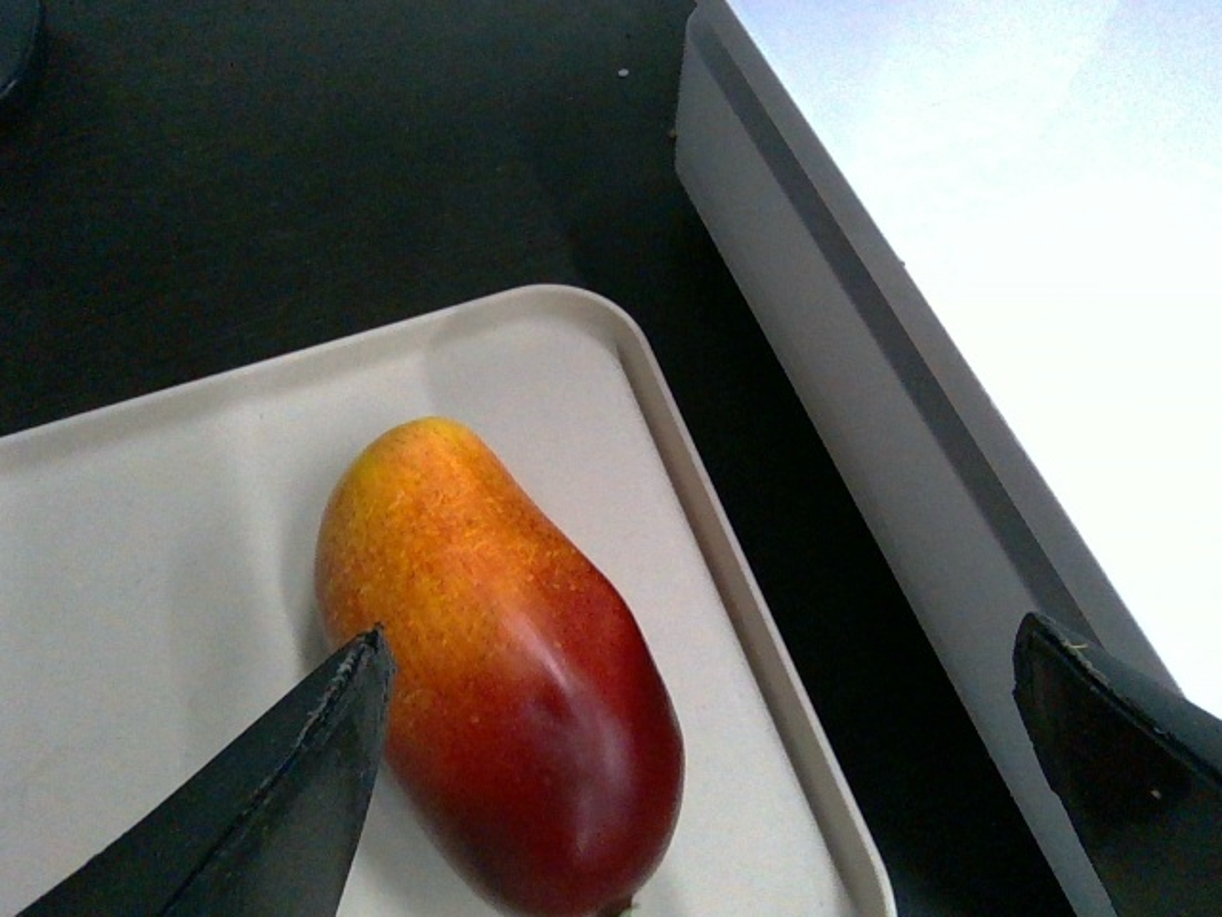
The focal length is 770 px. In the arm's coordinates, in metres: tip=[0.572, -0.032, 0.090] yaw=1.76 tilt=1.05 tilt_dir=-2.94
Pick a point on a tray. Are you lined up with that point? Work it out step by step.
Tray: pixel (155, 575)
Spot straight below the gripper: (683, 744)
Error right in the image ≈ -0.144 m
Error up in the image ≈ 0.054 m
Image right, in the arm's axes = (cos(yaw), sin(yaw)) = (cos(1.76), sin(1.76)) = (-0.188, 0.982)
Image up, in the arm's axes = (-sin(yaw), cos(yaw)) = (-0.982, -0.188)
Move = error right × image right + error up × image up = -0.144 × (-0.188, 0.982) + 0.054 × (-0.982, -0.188) = (-0.026, -0.152) m
Goal = tip + move = (0.572, -0.032) + (-0.026, -0.152) = (0.546, -0.184) m
Distance to move = √((-0.026)² + (-0.152)²) = 0.154 m
Lined up (within 0.02 m)? 0.154 ≥ 0.02, so no
